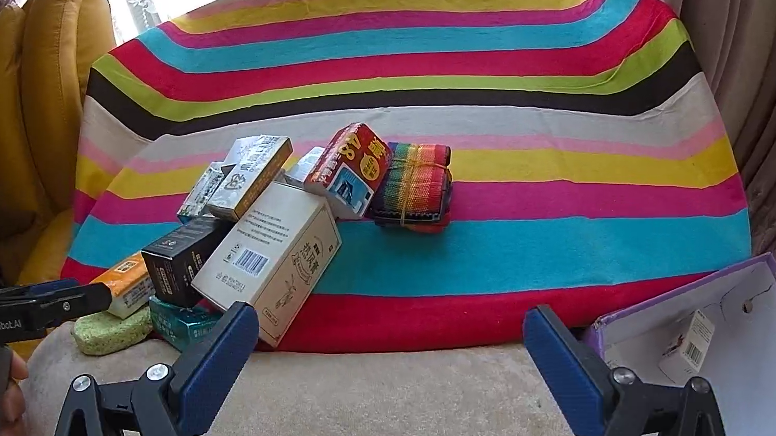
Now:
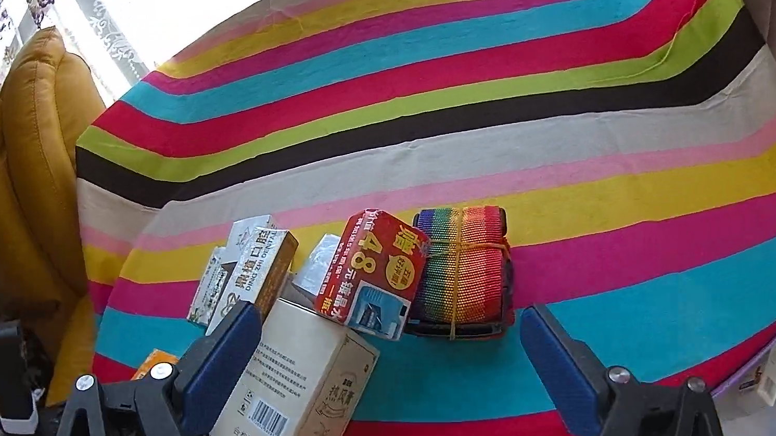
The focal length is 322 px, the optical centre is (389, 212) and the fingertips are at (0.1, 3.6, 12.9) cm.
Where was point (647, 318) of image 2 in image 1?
[558, 243]
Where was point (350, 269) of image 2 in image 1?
[337, 154]
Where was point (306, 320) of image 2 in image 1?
[293, 194]
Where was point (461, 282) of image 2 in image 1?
[413, 184]
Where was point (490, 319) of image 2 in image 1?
[431, 211]
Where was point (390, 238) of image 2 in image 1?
[367, 142]
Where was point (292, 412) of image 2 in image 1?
[273, 254]
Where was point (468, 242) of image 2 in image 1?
[420, 161]
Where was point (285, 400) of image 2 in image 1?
[268, 246]
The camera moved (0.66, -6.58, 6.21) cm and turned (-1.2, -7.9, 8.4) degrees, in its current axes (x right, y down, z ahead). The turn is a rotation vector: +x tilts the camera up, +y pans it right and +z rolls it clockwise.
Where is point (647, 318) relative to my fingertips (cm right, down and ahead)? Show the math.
Match in image 1: (558, 243)
Lens distortion: too large to triangulate
Estimated depth ~ 13.8 cm
Right of the camera ~ 15.5 cm
Down from the camera ~ 6.4 cm
From the fingertips = (right, down, depth) - fingertips = (15.5, 6.4, 13.8) - (0.1, 3.6, 12.9) = (15.4, 2.8, 0.9) cm
Between the fingers? no
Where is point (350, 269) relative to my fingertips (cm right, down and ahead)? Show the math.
Match in image 1: (337, 154)
Lens distortion: small
Corrected for the turn = (337, 154) rotated by (1.2, 7.9, -8.4) degrees = (373, 153)
Parallax in y = 153 - 269 = -116 px
Pixels from centre = 153 - 212 = -59 px
Depth = (focal length * move down - pixels from centre * move ahead) / parallax = (322 * (-6.58) - (-59) * 6.21) / (-116) = (-2118.76 - (-366.39)) / (-116) = -1752.37 / (-116) = 15.1 cm
Right of the camera = (x - centre x) * depth / focal length = (350 - 389) * 15.1 / 322 = -1.8 cm
Down from the camera = (y - centre y) * depth / focal length = (269 - 212) * 15.1 / 322 = 2.7 cm
From the fingertips = (right, down, depth) - fingertips = (-1.8, 2.7, 15.1) - (0.1, 3.6, 12.9) = (-1.9, -0.9, 2.2) cm
Between the fingers? no
